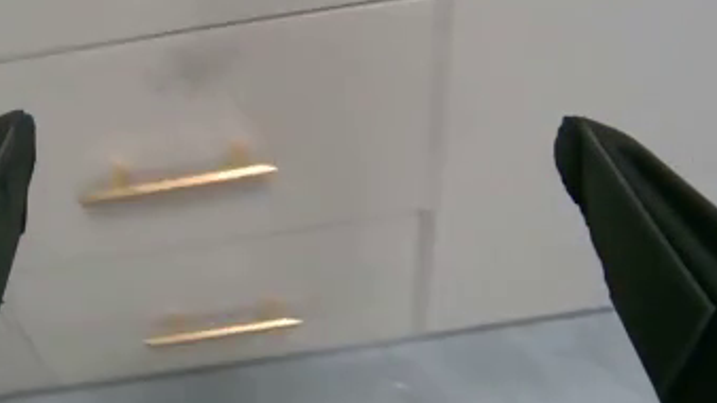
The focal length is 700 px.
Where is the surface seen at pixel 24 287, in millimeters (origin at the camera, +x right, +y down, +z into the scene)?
(-329, 86, 643)

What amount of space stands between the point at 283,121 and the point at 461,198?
21.8 cm

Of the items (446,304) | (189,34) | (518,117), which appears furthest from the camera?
(446,304)

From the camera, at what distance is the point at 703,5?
0.574 m

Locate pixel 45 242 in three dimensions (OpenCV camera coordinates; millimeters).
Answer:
(-288, 39, 600)

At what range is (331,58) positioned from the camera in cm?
52.1

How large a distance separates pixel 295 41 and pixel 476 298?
456 mm

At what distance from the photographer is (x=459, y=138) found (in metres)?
0.626

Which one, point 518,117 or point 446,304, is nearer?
point 518,117

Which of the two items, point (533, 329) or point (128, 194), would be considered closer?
point (128, 194)

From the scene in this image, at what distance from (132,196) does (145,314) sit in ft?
0.675

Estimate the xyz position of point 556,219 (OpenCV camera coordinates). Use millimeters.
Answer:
(199, 17, 752)

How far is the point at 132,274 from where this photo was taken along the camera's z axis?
26.28 inches

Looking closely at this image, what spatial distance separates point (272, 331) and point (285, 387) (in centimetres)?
11.2

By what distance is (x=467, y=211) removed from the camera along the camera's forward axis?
2.336ft

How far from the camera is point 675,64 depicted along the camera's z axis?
621 mm

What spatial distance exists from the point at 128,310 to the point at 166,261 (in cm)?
10.0

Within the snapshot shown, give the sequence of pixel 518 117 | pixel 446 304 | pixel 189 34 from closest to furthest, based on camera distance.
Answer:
pixel 189 34
pixel 518 117
pixel 446 304

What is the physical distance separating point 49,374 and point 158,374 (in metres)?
0.134

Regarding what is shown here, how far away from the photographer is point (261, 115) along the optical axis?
54.6 centimetres

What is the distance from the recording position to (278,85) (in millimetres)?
528

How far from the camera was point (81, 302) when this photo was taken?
68.6cm

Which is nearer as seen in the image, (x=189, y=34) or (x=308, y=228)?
(x=189, y=34)
